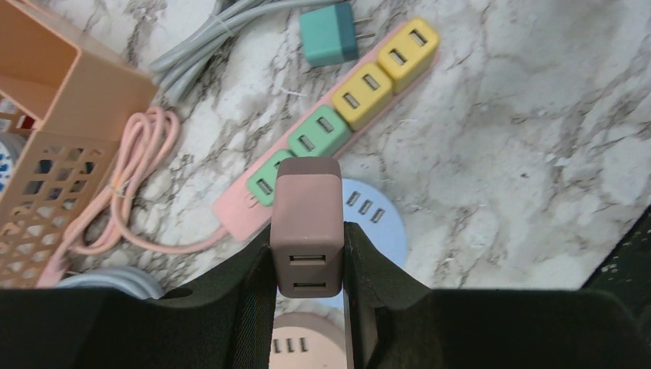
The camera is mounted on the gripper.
The image puts the point at (21, 347) at a depth of 3 cm.
Between the point at (437, 240) and the point at (576, 108), the distance is 16 cm.
Measured from the camera, the farther of the point at (576, 108) and the point at (457, 314) is the point at (576, 108).
Measured from the camera, the point at (157, 143) is 30 cm away.
The vector from the point at (457, 314) to the point at (157, 143) has a length of 32 cm.
The point at (437, 240) appears at a camera distance of 29 cm.
The point at (188, 23) lies at roughly 32 cm from the camera.
